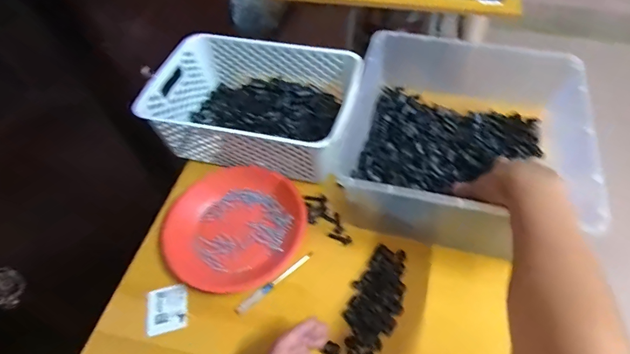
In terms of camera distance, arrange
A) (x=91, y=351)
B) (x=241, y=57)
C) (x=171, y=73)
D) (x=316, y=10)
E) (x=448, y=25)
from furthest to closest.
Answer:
(x=316, y=10)
(x=448, y=25)
(x=241, y=57)
(x=171, y=73)
(x=91, y=351)

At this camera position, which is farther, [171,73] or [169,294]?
[171,73]

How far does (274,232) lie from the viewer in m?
0.576

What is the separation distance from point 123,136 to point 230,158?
0.156 meters

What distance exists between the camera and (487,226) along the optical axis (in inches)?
19.71

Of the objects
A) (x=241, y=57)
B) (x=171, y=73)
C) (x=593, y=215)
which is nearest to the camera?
(x=593, y=215)

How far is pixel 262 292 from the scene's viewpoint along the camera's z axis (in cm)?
52.3

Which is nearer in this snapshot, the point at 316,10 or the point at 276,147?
the point at 276,147

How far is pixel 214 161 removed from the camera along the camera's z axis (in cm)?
64.5

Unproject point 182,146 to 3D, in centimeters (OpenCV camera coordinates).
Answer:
(-21.0, -4.9, 63.7)

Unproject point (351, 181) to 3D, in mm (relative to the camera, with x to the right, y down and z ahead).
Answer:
(43, 5, 460)

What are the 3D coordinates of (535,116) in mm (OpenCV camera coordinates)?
(357, -97, 621)

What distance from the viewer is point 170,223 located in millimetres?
584

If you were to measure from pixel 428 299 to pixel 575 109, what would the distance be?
32.4 centimetres

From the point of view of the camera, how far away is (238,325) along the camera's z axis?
1.653ft

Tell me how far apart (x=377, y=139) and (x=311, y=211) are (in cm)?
15.3

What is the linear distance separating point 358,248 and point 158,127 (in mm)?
342

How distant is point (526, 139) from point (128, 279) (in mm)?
623

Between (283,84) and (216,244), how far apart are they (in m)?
0.305

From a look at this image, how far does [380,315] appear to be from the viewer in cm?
49.3

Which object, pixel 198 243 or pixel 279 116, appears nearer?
pixel 198 243

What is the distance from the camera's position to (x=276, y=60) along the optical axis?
681 mm

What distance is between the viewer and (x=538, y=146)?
0.595m
